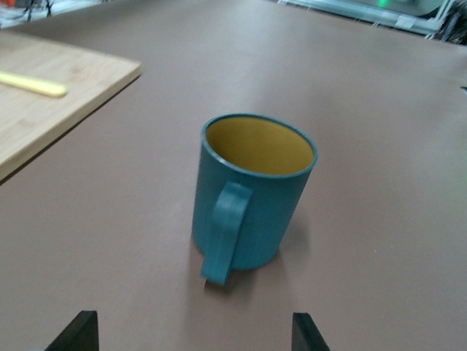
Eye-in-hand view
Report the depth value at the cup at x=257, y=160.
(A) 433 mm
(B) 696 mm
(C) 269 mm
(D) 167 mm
C
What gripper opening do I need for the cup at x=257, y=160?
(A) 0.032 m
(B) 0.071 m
B
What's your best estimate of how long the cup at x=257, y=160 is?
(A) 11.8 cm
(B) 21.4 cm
A
